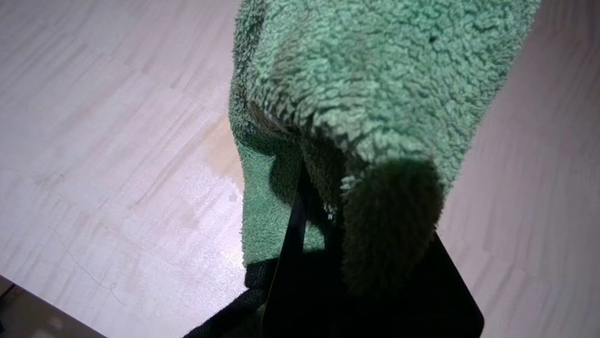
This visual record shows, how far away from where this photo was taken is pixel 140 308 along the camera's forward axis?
0.946 feet

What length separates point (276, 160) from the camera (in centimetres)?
12.5

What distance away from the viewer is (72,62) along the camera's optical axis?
0.345 meters

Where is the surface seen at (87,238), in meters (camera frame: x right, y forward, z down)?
(-0.173, 0.302, 0.057)

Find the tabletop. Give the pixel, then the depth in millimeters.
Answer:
[104, 128], 327 millimeters

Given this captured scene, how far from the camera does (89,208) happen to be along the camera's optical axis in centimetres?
30.9

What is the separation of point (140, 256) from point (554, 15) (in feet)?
1.567

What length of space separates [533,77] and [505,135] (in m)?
0.076

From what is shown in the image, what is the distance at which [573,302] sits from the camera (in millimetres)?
288

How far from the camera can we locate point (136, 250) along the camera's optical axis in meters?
0.300

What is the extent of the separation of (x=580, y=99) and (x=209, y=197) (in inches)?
14.80

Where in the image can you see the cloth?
(377, 71)

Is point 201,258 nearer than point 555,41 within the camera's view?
Yes

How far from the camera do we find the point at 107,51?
0.348 metres

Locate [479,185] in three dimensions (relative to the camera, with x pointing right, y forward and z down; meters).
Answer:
(0.164, 0.315, 0.016)

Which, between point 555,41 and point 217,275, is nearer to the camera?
point 217,275

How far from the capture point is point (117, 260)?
0.298 m

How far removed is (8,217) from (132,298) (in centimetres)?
12.6
